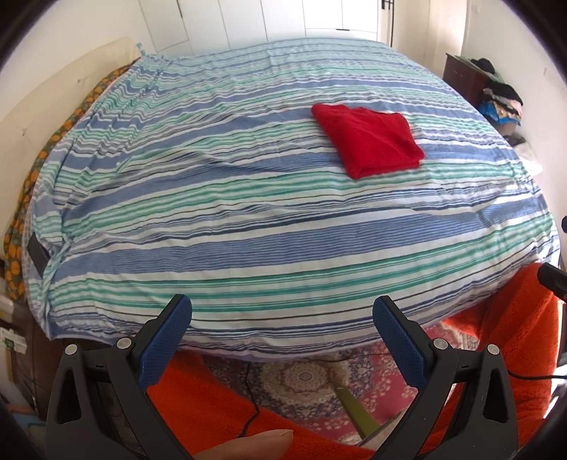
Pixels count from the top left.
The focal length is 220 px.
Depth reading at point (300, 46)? about 93 cm
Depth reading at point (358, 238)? about 31 cm
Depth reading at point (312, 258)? about 30 cm
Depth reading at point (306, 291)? about 28 cm
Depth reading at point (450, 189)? about 33 cm
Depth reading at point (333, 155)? about 40 cm
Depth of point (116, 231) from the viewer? about 38 cm
